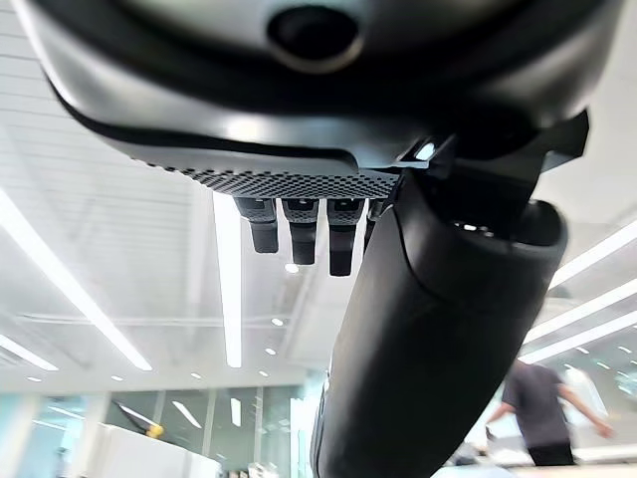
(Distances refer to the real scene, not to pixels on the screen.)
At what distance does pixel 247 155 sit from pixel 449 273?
0.05 m

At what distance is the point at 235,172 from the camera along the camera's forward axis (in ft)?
0.25

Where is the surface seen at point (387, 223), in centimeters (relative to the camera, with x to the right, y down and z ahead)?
(1.2, -0.6, 6.6)

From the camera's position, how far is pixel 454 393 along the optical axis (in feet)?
0.21

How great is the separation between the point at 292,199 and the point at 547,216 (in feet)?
0.28

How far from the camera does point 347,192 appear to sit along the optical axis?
9.0 centimetres

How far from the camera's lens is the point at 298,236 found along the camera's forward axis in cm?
17.1

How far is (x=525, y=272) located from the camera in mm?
53

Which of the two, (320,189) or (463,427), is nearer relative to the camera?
(463,427)

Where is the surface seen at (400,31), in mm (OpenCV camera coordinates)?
(10, -33, 45)

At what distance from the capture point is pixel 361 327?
0.07m

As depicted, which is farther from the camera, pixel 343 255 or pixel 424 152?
pixel 343 255

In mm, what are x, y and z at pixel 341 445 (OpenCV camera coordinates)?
(2, 52, 81)

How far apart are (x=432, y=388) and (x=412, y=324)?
0.02m

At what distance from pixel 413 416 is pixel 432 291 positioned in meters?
0.03

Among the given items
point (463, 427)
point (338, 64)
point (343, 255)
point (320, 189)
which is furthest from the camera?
point (343, 255)

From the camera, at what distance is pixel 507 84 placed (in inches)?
1.80

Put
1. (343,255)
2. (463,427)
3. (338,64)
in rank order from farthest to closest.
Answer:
(343,255) > (463,427) > (338,64)

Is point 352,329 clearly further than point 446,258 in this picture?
Yes

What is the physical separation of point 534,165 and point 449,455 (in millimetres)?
73

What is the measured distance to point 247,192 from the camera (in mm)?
96

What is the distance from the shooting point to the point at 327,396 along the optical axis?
0.09 m
